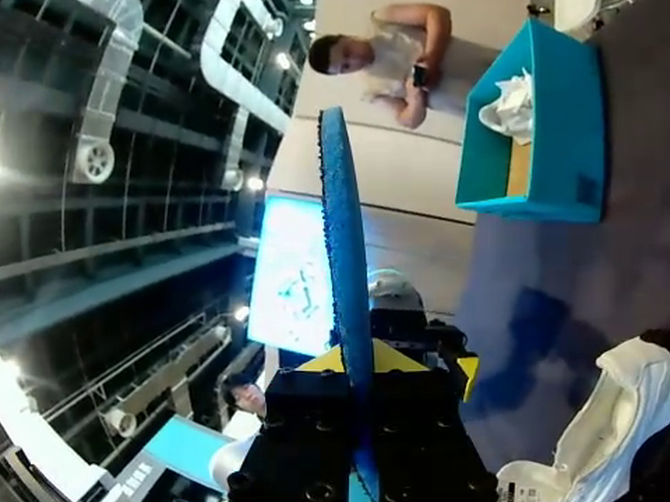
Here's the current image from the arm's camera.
Can you tell me whether the surface at 177,133 or the surface at 392,299 is closer to the camera? the surface at 392,299
Depth of the surface at 492,324 from the viewer (metres)? ~0.624 metres
How far does the surface at 607,229 lie from the point of view of this shot (metres)? ~0.272 metres
Is the distance from the camera to the surface at 143,329 smaller than the distance from the camera to the surface at 288,321? Reply YES or NO. NO
